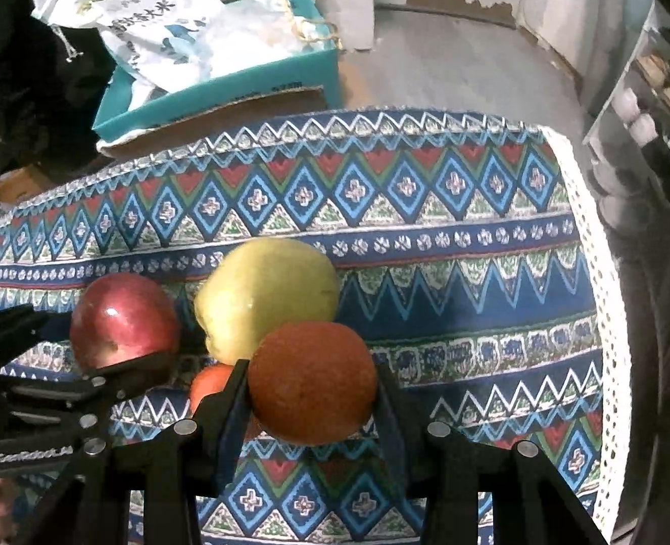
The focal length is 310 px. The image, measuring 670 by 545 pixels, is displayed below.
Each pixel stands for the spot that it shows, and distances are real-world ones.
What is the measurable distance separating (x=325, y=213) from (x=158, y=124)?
303mm

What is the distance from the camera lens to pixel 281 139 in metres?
0.22

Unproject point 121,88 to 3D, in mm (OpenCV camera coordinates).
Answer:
(-342, -315, 358)

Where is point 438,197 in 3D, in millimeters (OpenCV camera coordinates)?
(73, -53, 207)

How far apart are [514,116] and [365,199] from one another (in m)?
0.85

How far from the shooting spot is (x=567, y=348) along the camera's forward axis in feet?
0.50

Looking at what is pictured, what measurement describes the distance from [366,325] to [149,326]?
0.410ft

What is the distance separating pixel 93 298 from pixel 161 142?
33.0cm

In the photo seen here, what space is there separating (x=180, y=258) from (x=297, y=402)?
0.17 metres

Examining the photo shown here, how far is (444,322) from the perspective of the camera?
183 millimetres

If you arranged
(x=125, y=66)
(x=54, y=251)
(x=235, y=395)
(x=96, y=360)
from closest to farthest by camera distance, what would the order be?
(x=235, y=395) < (x=96, y=360) < (x=54, y=251) < (x=125, y=66)

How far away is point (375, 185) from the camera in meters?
0.21

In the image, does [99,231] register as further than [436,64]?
No

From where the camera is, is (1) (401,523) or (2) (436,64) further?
(2) (436,64)

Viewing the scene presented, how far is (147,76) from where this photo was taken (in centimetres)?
33.1

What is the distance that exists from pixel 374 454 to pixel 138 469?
0.460 ft

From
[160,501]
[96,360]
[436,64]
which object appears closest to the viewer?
[160,501]

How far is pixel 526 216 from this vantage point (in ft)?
0.63

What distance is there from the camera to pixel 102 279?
139 millimetres

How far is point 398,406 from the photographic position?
3.38 inches

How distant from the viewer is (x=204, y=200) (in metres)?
0.21

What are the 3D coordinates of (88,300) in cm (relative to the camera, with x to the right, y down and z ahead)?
(-13.2, 1.3, 12.9)

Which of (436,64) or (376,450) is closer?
(376,450)
